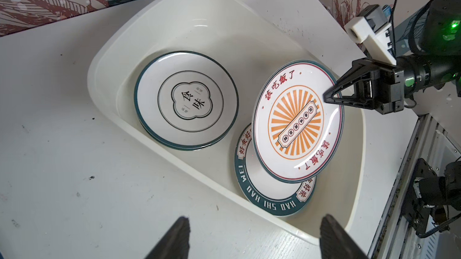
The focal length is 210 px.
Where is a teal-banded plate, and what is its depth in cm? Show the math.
Pixel: (281, 198)
Edge pixels: (235, 150), (303, 206)
Size in pixels = √((303 − 235)² + (206 − 150)²) = 88 px
Actual size ≈ 16.5 cm
Depth = focal length × actual size / size in pixels = 210 × 16.5 / 88 = 39.4 cm
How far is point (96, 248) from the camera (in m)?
0.28
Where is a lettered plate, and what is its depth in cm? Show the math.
Pixel: (185, 91)
Edge pixels: (134, 100), (238, 100)
Size in pixels = 238 − 134 = 104 px
Actual size ≈ 18.0 cm
Depth = focal length × actual size / size in pixels = 210 × 18.0 / 104 = 36.3 cm
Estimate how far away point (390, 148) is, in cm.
58.2
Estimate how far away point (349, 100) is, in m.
0.34
